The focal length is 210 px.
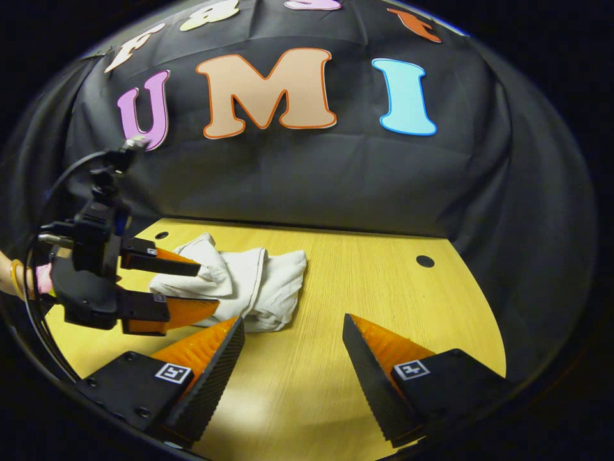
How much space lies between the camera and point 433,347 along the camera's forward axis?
26.4cm

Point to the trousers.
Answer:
(247, 282)

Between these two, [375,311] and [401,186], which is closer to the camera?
[375,311]

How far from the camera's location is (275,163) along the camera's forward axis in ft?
1.65

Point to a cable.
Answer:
(81, 162)

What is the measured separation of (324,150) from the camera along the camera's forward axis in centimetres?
46.2

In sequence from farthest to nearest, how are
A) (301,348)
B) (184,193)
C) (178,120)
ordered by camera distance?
(184,193) > (178,120) > (301,348)

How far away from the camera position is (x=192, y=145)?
18.52 inches

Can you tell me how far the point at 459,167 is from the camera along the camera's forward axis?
0.41 m

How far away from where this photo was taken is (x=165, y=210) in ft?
2.19

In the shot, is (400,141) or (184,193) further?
(184,193)

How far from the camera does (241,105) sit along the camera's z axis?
1.293ft

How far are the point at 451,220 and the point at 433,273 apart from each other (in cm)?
21.7

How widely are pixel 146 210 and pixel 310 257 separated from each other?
2.383 ft

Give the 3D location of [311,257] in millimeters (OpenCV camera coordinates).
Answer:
(11, 76, 511)

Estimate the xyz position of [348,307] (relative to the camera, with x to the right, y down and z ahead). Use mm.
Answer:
(83, 168, 365)

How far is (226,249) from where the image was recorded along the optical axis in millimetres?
545

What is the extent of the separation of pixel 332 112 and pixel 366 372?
506 mm

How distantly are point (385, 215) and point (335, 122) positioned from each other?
12.39 inches
